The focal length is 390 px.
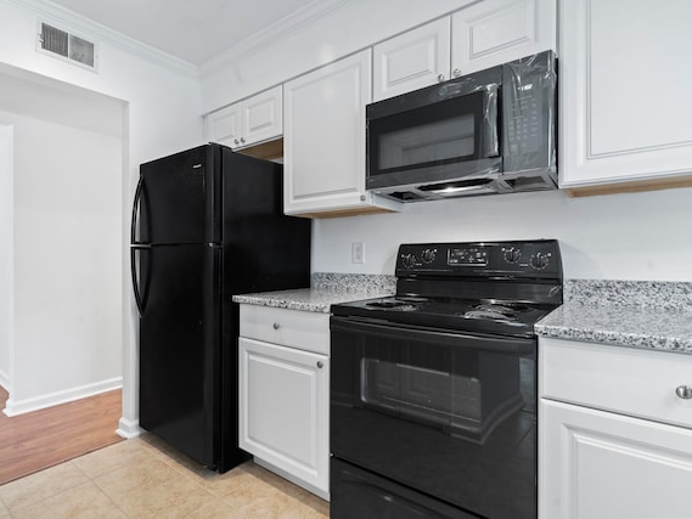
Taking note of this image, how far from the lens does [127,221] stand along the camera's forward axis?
2.47 metres

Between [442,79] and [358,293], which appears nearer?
[442,79]

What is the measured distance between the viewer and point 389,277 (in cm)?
212

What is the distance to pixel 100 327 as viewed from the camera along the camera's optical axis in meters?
3.29

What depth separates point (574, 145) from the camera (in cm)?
135

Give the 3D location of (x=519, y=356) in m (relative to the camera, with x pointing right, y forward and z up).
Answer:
(0.51, 1.17, -0.29)

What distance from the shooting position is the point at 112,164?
3.38 m

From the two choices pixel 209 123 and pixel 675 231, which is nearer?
pixel 675 231

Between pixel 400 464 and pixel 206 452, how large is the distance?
1059 millimetres

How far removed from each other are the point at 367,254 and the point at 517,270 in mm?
818

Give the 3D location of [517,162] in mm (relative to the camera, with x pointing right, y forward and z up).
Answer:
(604, 1403, 344)

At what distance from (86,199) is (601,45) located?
11.7ft

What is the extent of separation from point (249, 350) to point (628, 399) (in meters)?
1.52

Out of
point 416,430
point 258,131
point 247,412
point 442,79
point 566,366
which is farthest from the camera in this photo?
point 258,131

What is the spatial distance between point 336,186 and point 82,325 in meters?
2.61

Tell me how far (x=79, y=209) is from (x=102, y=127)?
2.31 ft

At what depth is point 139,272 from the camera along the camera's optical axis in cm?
232

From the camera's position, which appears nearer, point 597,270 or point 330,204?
point 597,270

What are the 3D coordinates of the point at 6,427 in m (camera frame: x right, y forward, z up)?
(-2.23, 2.53, -1.10)

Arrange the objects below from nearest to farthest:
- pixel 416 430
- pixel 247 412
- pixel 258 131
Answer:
1. pixel 416 430
2. pixel 247 412
3. pixel 258 131

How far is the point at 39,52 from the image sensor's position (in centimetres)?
202

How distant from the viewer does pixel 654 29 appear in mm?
1230

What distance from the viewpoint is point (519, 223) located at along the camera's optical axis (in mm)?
1746
